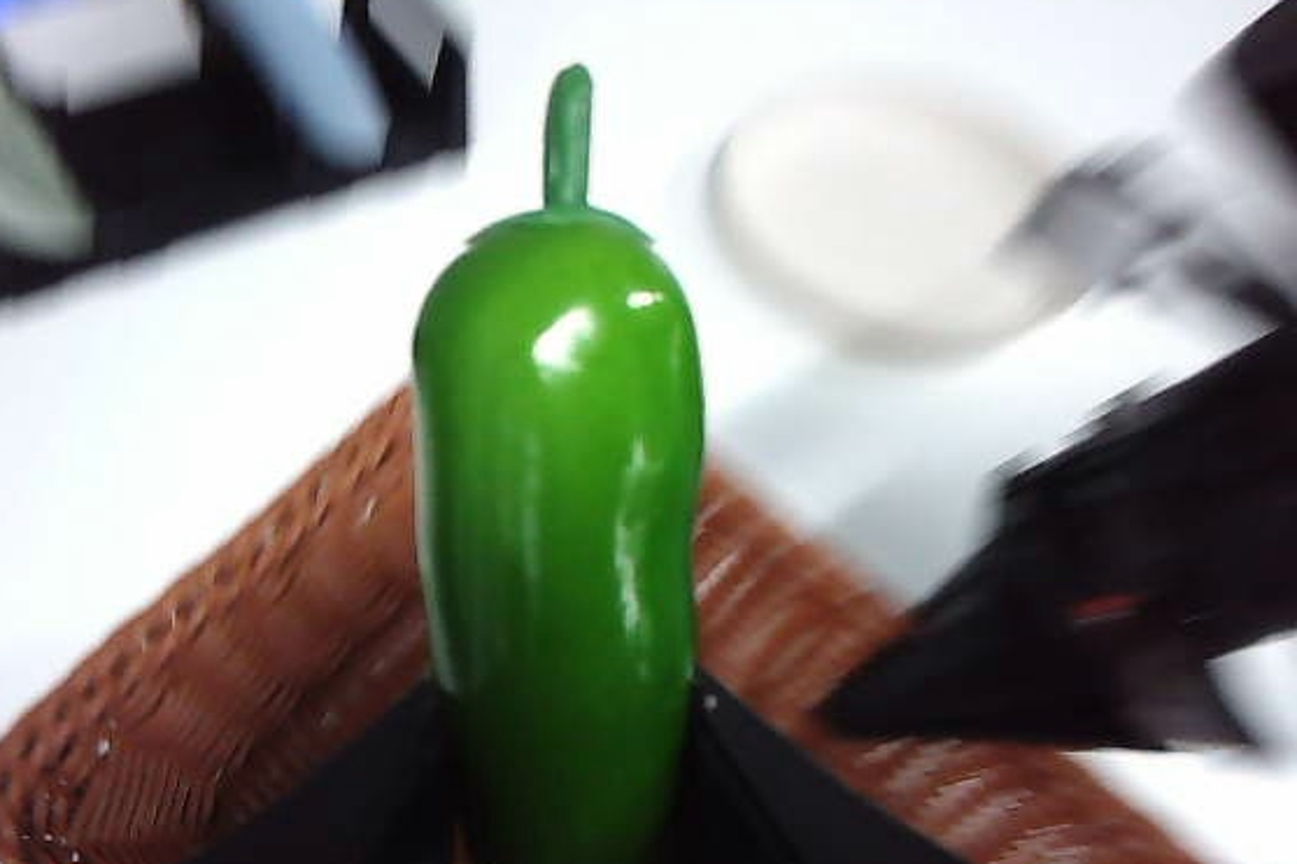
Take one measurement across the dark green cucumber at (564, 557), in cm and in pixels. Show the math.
Physical span ≈ 2.7 cm
Endpoints: (421, 560), (693, 555)
Apparent span = √((693 - 421)² + (560 - 555)²) = 272 px
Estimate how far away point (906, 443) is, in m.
0.516
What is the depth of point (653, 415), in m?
0.094
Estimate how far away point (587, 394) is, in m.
0.091
